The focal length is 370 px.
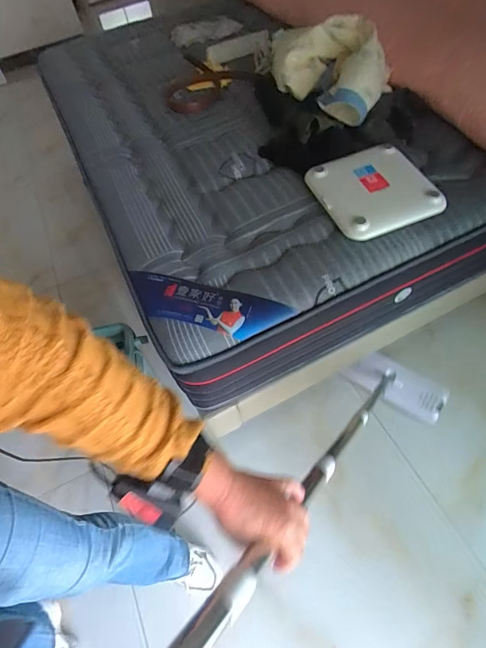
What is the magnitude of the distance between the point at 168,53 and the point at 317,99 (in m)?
0.835

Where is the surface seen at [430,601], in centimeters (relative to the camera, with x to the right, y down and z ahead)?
(43.6, 64.5, 85.5)

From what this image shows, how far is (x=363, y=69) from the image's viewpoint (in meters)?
0.865

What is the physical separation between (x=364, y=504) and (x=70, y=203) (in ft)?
8.205

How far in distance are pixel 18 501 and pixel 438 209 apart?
0.900 metres

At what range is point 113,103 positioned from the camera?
128.1cm

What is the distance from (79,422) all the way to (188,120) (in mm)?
1115

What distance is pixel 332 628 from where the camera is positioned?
2.873 feet

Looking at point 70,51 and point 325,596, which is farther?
point 70,51

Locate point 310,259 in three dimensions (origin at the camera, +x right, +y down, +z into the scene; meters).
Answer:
(0.143, -0.138, 0.788)

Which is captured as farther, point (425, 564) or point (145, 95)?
point (145, 95)

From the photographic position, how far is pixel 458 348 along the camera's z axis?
3.963ft

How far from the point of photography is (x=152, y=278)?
31.76 inches

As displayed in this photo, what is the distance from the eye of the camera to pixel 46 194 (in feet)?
8.201

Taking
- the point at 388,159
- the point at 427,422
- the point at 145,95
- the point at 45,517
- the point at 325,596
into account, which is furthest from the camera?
the point at 145,95

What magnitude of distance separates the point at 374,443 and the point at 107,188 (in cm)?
109.4

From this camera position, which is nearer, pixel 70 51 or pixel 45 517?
pixel 45 517

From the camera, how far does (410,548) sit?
0.929 metres

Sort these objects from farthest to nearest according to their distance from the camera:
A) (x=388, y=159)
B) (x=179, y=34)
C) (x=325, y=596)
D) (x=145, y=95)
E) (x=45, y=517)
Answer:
(x=179, y=34) > (x=145, y=95) > (x=325, y=596) > (x=388, y=159) > (x=45, y=517)

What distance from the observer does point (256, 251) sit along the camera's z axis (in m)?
0.809

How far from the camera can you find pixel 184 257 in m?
0.828

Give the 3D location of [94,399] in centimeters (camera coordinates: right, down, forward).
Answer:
(-10.6, 5.4, 26.2)

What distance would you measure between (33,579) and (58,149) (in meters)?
2.481
